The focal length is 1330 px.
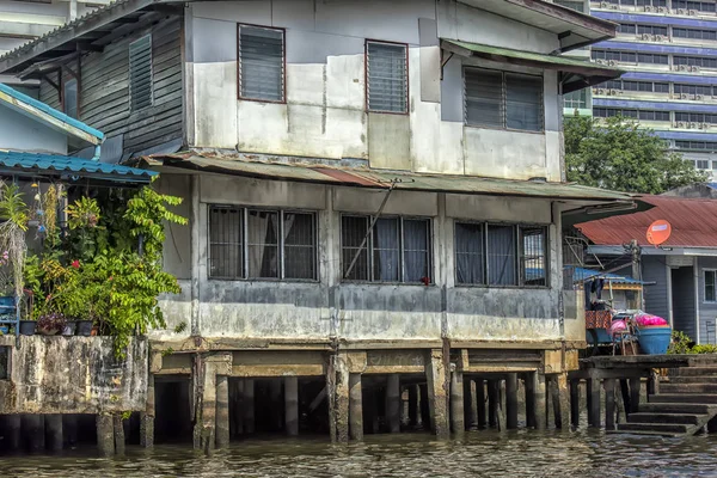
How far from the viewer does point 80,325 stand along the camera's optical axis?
64.2 ft

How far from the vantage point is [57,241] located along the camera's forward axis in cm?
2047

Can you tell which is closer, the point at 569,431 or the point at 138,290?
the point at 138,290

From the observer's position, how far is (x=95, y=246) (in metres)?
20.6

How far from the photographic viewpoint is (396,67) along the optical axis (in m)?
24.4

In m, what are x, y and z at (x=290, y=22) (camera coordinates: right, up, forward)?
(-1.18, 3.78, 23.22)

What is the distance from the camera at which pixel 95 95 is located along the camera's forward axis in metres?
25.6

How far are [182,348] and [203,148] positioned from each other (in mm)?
3357

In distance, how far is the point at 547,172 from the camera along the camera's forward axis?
26.1 m

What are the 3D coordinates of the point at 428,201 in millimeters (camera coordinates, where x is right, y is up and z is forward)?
(1274, 686, 24281)

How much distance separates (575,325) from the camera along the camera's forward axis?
25.9m

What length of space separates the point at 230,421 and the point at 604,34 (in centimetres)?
1076

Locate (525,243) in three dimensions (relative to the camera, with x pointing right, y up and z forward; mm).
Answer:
(3211, -81, 25672)

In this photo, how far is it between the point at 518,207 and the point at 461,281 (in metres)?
1.97

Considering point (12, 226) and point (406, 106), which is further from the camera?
point (406, 106)

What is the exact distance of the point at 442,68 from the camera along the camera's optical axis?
24828mm

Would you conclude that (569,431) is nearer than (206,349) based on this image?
No

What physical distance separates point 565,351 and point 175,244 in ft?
27.4

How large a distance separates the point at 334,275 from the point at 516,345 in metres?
4.10

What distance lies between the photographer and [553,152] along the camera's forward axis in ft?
86.0

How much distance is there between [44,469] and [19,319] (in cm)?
219
